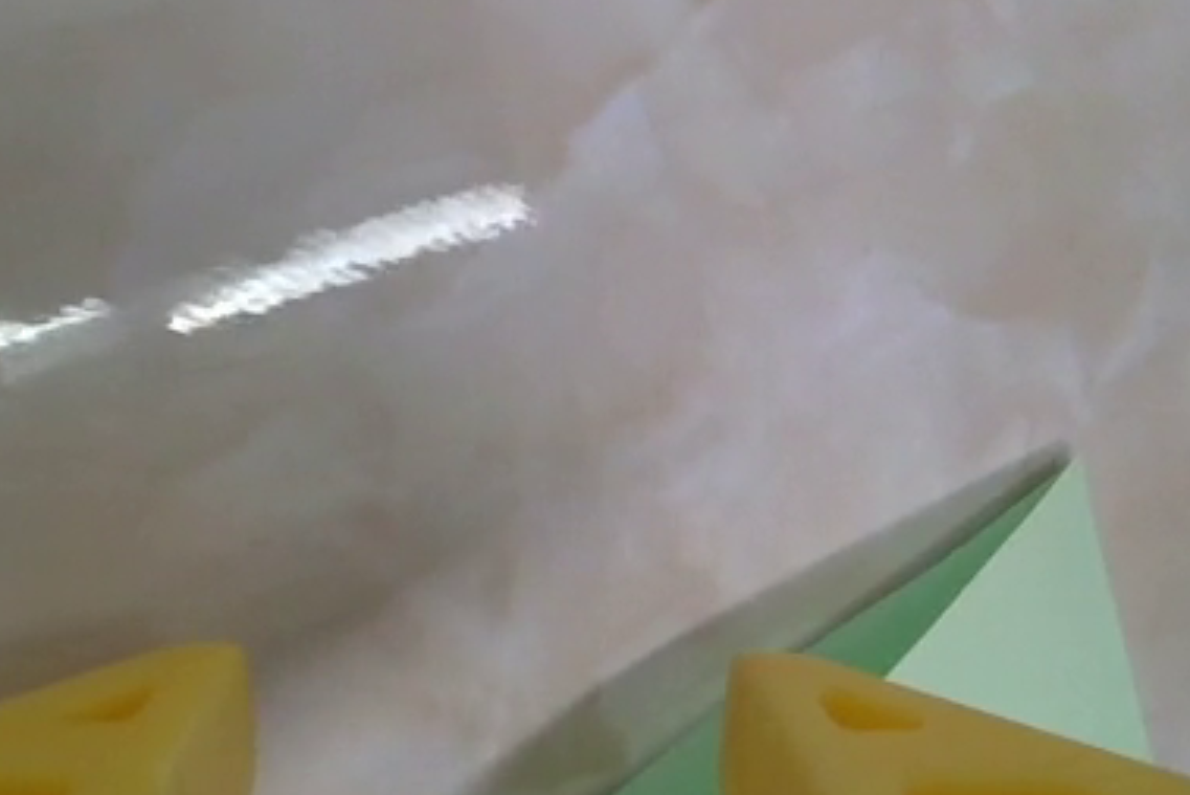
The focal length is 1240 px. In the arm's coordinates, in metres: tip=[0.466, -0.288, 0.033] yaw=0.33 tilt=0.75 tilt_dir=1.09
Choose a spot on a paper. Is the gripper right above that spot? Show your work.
Paper: at (1006, 630)
Going straight down, the gripper lands at: (406, 665)
Offset right in the image ≈ 0.080 m
Offset up in the image ≈ -0.007 m, ignoring height (the point only appears above the landing spot because of the viewpoint)
Image right, in the arm's axes = (cos(yaw), sin(yaw)) = (cos(0.33), sin(0.33)) = (0.946, 0.324)
Image up, in the arm's axes = (-sin(yaw), cos(yaw)) = (-0.324, 0.946)
Move = offset right * image right + offset up * image up = 0.080 * (0.946, 0.324) + (-0.007) * (-0.324, 0.946) = (0.078, 0.019) m
Goal = tip + move = (0.466, -0.288) + (0.078, 0.019) = (0.544, -0.269) m
Length of the move = sqrt(0.078^2 + 0.019^2) = 0.080 m
Lined up (within 0.02 m)? 0.080 >= 0.02, so no
